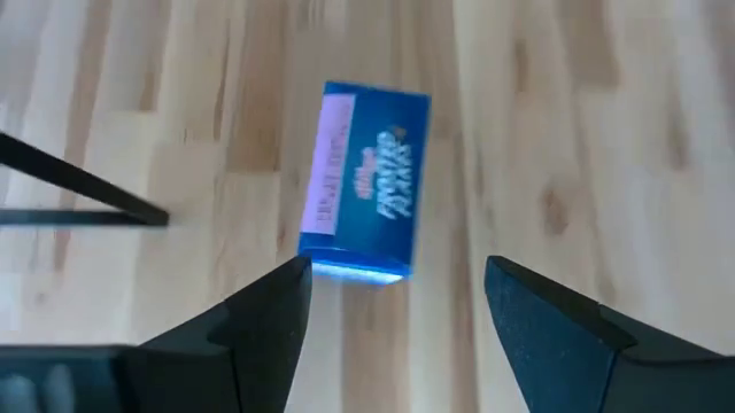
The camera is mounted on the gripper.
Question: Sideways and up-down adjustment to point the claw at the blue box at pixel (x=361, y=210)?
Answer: I'd say 14 mm left and 9 mm up.

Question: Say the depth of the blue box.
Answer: About 136 mm.

